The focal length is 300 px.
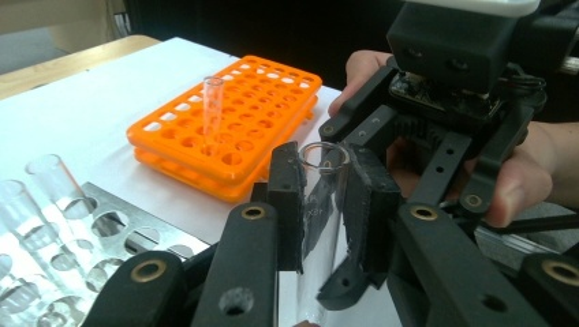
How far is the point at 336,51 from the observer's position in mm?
1053

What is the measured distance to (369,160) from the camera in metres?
0.10

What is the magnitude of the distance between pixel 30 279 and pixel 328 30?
106.6cm

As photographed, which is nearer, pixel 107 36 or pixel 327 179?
pixel 327 179

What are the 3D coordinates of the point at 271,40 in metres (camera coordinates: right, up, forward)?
(-0.066, 0.483, 1.161)

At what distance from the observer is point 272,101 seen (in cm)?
34.9

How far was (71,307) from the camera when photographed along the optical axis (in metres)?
0.13

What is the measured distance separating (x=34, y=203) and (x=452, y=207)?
7.59 inches

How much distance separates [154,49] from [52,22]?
1302 millimetres

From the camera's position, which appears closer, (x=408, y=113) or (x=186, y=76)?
(x=408, y=113)

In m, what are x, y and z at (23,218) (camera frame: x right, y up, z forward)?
(-0.128, -0.027, 0.143)

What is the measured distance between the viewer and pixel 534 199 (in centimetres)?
12.5

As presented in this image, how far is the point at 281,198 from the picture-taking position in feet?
0.26

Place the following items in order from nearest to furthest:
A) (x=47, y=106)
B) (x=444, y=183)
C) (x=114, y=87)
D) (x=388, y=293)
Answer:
(x=444, y=183) → (x=388, y=293) → (x=47, y=106) → (x=114, y=87)

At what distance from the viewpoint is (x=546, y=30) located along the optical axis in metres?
0.09

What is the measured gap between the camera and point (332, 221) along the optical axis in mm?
98

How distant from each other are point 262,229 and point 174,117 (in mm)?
269
